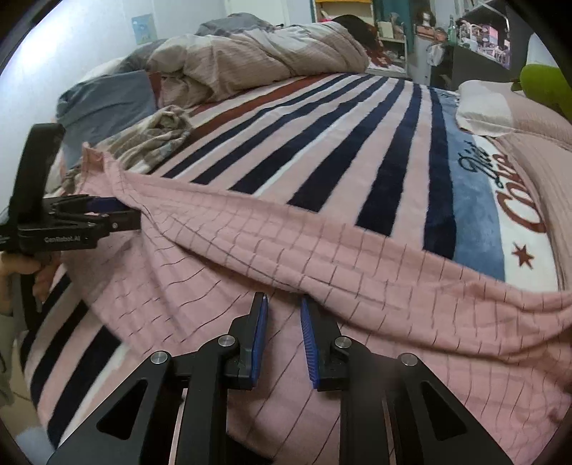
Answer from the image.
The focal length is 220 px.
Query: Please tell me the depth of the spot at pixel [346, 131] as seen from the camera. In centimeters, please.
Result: 30.7cm
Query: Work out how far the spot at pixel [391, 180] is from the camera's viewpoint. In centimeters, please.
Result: 21.5cm
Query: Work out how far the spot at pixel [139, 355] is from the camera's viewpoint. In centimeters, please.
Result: 10.7cm
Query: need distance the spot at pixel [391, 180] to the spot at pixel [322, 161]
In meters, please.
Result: 0.085m
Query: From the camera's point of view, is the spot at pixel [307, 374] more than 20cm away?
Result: No
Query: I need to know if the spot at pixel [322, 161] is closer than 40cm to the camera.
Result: Yes
